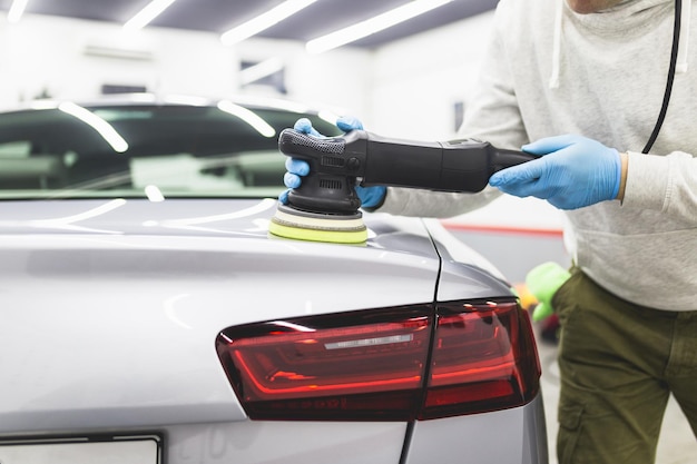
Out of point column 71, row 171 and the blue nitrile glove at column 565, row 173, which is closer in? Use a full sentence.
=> Checking point column 71, row 171 against the blue nitrile glove at column 565, row 173, the one with less depth is the blue nitrile glove at column 565, row 173.
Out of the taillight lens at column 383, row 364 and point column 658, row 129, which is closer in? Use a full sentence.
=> Checking the taillight lens at column 383, row 364 against point column 658, row 129, the one with less depth is the taillight lens at column 383, row 364.
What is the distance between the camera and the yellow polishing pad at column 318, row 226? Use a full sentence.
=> Looking through the camera, the yellow polishing pad at column 318, row 226 is about 4.7ft away.
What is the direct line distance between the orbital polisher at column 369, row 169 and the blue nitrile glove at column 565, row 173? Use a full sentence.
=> In the real scene, the orbital polisher at column 369, row 169 and the blue nitrile glove at column 565, row 173 are separated by 1.1ft, point to point.
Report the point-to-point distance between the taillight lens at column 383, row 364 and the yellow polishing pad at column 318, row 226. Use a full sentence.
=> The actual distance between the taillight lens at column 383, row 364 and the yellow polishing pad at column 318, row 226 is close to 0.8ft.
